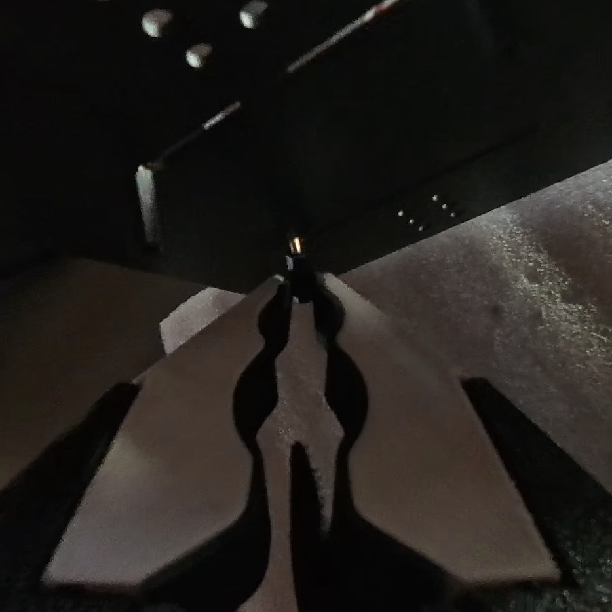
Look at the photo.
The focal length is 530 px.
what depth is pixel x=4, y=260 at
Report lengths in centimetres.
Approximately 25.8 centimetres
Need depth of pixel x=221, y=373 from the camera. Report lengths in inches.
Approximately 3.8 inches
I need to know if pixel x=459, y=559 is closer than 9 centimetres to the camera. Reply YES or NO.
YES
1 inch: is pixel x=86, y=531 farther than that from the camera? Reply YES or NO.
YES
